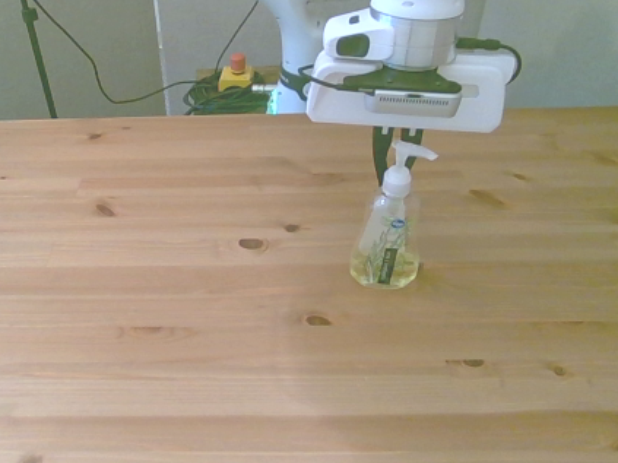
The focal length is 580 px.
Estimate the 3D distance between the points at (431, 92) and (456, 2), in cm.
9.5
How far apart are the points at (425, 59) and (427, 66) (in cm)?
0.8
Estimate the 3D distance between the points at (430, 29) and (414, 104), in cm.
9.0
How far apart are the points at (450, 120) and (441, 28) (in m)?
0.109
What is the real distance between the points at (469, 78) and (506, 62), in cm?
3.9
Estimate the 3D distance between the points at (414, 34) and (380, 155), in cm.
15.3
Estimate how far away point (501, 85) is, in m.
0.567
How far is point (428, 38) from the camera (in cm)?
53.1
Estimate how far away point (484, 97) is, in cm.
57.6
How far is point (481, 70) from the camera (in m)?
0.563
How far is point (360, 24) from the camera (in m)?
0.566
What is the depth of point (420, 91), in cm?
58.6
